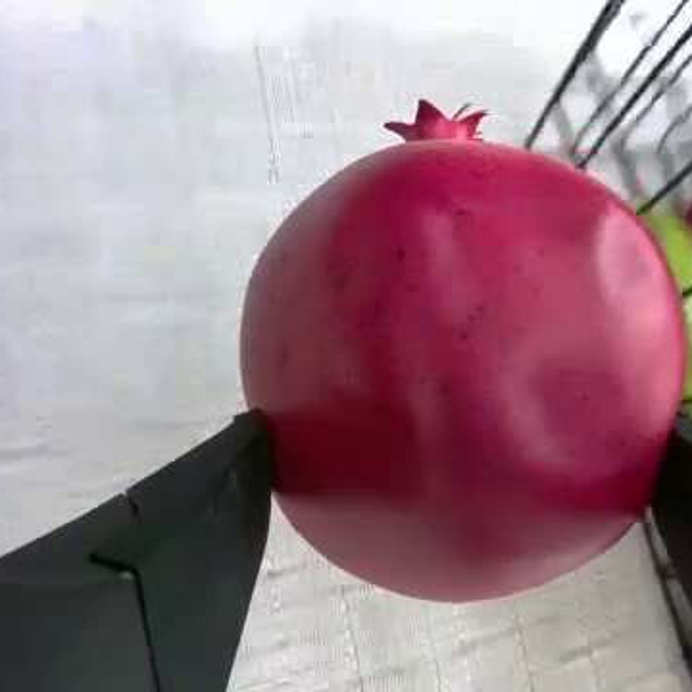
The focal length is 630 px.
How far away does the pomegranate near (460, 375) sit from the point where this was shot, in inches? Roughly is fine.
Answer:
Approx. 3 in
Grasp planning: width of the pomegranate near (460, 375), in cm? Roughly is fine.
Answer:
Approx. 7 cm
